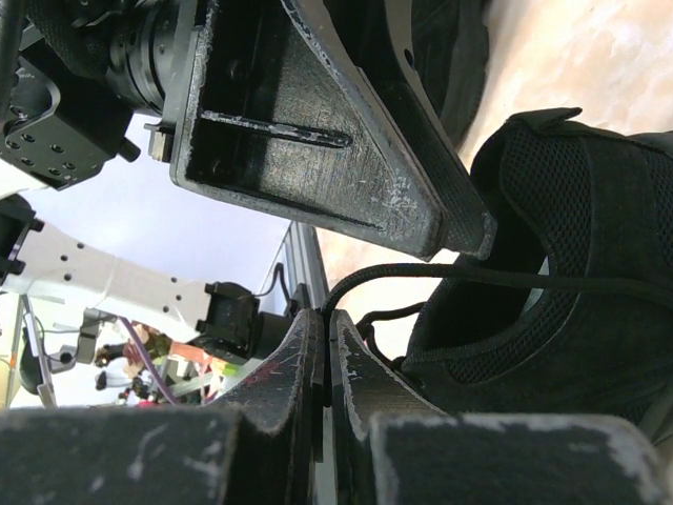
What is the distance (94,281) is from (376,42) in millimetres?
411

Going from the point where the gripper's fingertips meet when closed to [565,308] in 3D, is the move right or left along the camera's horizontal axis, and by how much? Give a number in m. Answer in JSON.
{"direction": "right", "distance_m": 0.072}

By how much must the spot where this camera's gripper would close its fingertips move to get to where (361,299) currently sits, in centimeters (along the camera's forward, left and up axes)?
(34.7, -3.0, -2.9)

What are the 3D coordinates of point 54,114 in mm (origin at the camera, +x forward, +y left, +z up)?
(211, 131, 64)

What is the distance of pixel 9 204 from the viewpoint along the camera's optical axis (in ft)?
1.373

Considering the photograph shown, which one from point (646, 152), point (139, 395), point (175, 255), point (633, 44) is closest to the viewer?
point (646, 152)

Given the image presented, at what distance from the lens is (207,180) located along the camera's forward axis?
0.477 feet

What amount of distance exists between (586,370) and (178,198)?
0.773 metres

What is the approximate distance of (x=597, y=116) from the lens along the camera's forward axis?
0.260m

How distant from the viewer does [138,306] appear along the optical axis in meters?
0.484

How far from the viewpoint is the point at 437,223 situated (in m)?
0.112

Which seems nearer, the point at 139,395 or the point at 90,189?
the point at 90,189

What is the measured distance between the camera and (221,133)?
0.144m

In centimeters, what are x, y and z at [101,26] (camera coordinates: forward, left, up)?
(20.0, 10.4, 10.0)

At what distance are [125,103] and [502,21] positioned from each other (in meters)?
0.312

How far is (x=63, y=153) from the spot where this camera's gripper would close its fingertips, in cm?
18.3

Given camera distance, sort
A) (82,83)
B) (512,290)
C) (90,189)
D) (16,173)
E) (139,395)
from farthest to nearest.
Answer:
(139,395)
(90,189)
(16,173)
(82,83)
(512,290)

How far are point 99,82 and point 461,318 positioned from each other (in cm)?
20.2

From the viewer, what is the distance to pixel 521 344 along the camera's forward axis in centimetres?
14.6

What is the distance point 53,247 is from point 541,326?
1.489ft

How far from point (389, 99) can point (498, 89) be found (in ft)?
0.812

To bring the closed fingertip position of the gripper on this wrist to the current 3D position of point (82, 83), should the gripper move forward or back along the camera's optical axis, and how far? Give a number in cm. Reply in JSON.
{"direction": "forward", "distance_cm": 7.1}

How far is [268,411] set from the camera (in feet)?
0.226

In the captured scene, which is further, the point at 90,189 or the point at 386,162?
the point at 90,189

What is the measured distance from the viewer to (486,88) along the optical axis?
37.7 cm

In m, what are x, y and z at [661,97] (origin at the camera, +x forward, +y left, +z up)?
(0.226, -0.164, 0.078)
